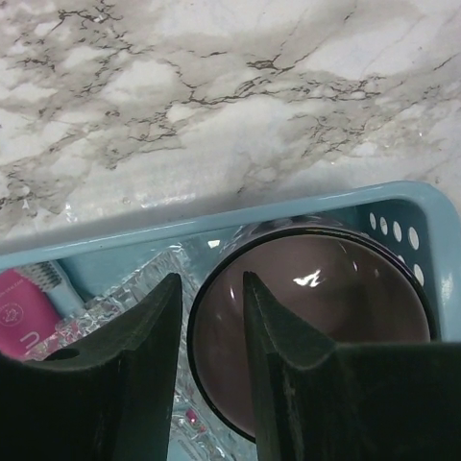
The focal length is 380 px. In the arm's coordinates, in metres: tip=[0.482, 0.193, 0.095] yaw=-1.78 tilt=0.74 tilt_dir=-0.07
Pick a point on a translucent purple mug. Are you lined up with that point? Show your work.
Translucent purple mug: at (320, 307)
Spot straight below the gripper: (234, 249)
Gap right in the picture: about 0.048 m
Gap up in the picture: about -0.027 m
Picture right, in the arm's axes = (cos(yaw), sin(yaw)) = (cos(-1.78), sin(-1.78)) = (-0.208, -0.978)
Picture up, in the arm's axes = (-sin(yaw), cos(yaw)) = (0.978, -0.208)
Move = gap right * picture right + gap up * picture up = 0.048 * (-0.208, -0.978) + (-0.027) * (0.978, -0.208) = (-0.036, -0.041) m
Goal = tip + move = (0.482, 0.193) + (-0.036, -0.041) = (0.446, 0.152) m
Distance to move = sqrt((-0.036)^2 + (-0.041)^2) = 0.055 m
Lined up (within 0.02 m)? 0.055 >= 0.02, so no
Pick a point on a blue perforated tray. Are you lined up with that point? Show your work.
Blue perforated tray: at (301, 206)
Spot straight below the gripper: (234, 249)
Gap right in the picture: about 0.034 m
Gap up in the picture: about 0.030 m
Picture right, in the arm's axes = (cos(yaw), sin(yaw)) = (cos(-1.78), sin(-1.78)) = (-0.208, -0.978)
Picture up, in the arm's axes = (-sin(yaw), cos(yaw)) = (0.978, -0.208)
Move = gap right * picture right + gap up * picture up = 0.034 * (-0.208, -0.978) + 0.030 * (0.978, -0.208) = (0.022, -0.039) m
Goal = tip + move = (0.482, 0.193) + (0.022, -0.039) = (0.504, 0.154) m
Distance to move = sqrt(0.022^2 + (-0.039)^2) = 0.045 m
Lined up (within 0.02 m)? 0.045 >= 0.02, so no
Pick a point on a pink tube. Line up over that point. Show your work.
Pink tube: at (8, 312)
Spot straight below the gripper: (234, 249)
Gap right in the picture: about -0.134 m
Gap up in the picture: about -0.036 m
Picture right, in the arm's axes = (cos(yaw), sin(yaw)) = (cos(-1.78), sin(-1.78)) = (-0.208, -0.978)
Picture up, in the arm's axes = (-sin(yaw), cos(yaw)) = (0.978, -0.208)
Move = gap right * picture right + gap up * picture up = -0.134 * (-0.208, -0.978) + (-0.036) * (0.978, -0.208) = (-0.007, 0.139) m
Goal = tip + move = (0.482, 0.193) + (-0.007, 0.139) = (0.475, 0.332) m
Distance to move = sqrt((-0.007)^2 + 0.139^2) = 0.139 m
Lined up before the move (within 0.02 m)? 0.139 >= 0.02, so no
